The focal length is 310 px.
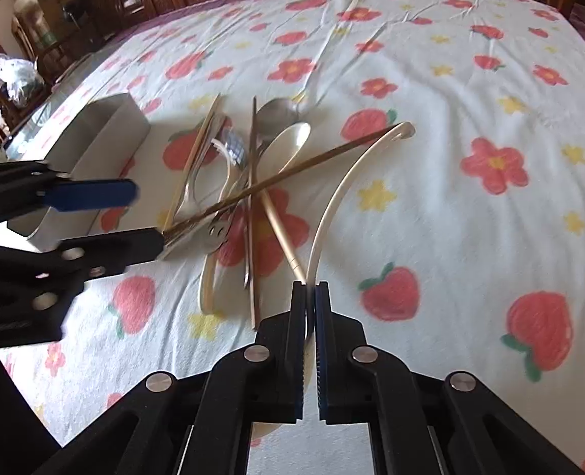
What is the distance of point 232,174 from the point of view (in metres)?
0.236

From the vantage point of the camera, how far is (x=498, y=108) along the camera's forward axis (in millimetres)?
220

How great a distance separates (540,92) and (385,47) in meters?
0.187

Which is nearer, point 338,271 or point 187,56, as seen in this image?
point 338,271

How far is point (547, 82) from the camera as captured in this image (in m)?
0.221

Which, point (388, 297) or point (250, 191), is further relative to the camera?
point (250, 191)

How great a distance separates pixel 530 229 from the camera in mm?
163

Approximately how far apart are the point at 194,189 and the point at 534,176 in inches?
10.94

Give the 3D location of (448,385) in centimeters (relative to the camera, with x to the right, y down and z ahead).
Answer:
(3.8, 3.8, 6.6)

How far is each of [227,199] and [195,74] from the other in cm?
28.3

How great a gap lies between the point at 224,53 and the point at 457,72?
1.080ft

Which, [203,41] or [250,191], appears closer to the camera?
[250,191]

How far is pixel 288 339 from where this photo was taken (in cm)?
9.2

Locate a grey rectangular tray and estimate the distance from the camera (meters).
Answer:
[108,126], 0.277 meters

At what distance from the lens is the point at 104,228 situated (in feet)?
0.891

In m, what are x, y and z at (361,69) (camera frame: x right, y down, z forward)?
(0.072, -0.178, 0.293)

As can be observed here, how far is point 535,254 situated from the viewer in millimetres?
154

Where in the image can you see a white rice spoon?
(341, 188)

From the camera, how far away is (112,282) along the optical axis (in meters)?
0.234
